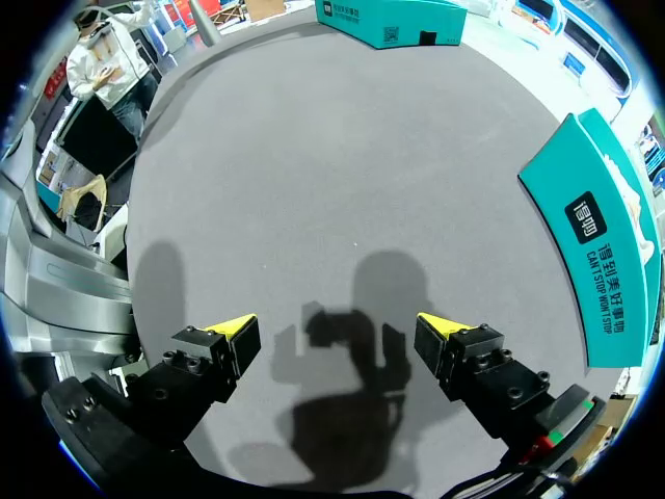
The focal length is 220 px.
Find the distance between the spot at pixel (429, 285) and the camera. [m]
0.205
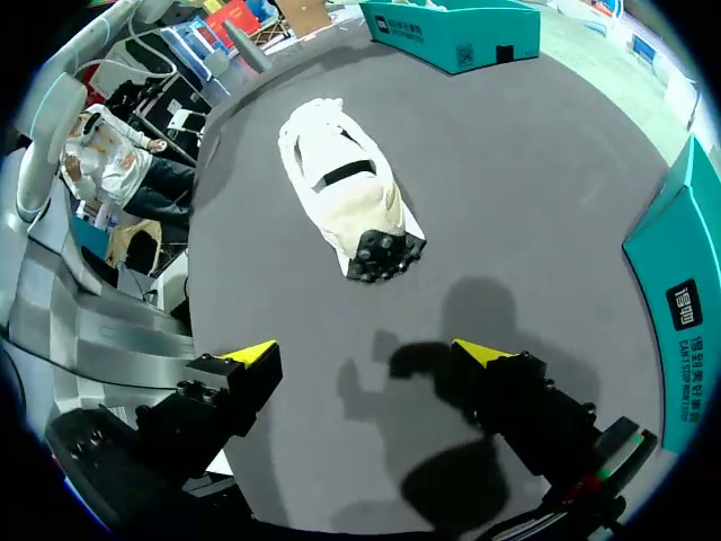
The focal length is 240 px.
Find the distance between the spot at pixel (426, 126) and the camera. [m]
0.303
